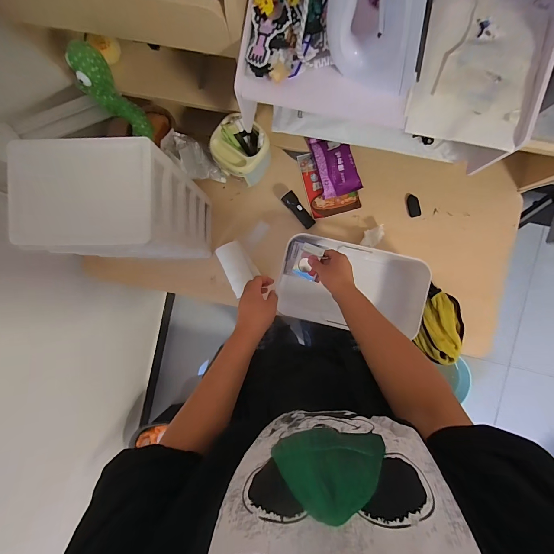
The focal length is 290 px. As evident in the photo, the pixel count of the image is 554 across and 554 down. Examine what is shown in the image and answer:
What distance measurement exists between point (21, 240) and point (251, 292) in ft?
1.091

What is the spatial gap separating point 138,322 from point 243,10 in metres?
1.003

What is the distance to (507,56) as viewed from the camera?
15.15 inches

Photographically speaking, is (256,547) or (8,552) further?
(8,552)

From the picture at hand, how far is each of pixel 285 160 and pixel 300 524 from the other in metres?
0.656

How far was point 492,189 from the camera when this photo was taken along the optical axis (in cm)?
63.4

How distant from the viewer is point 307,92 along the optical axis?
43.7 cm

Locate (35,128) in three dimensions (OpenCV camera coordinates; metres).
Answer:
(-0.416, -0.255, 0.499)

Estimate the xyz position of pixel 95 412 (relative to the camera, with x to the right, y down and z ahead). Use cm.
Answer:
(-59.1, 44.1, 94.2)

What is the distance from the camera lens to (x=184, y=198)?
0.522m

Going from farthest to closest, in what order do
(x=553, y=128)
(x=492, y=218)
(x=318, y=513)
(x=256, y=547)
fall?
1. (x=492, y=218)
2. (x=553, y=128)
3. (x=318, y=513)
4. (x=256, y=547)

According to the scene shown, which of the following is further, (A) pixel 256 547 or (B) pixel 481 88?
(B) pixel 481 88

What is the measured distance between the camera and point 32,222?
39.8 centimetres

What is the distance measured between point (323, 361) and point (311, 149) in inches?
18.81

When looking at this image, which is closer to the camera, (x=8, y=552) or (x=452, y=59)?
(x=452, y=59)

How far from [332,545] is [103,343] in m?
0.920

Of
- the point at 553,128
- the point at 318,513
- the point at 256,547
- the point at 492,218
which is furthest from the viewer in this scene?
the point at 492,218

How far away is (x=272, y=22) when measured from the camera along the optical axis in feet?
1.269

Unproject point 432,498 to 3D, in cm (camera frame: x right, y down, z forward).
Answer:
(10.4, 14.9, 19.4)

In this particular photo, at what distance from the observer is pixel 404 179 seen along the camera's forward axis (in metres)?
0.664

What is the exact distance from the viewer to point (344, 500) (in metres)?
0.208

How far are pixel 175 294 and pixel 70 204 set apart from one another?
3.174 feet

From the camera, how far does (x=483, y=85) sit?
1.273 feet
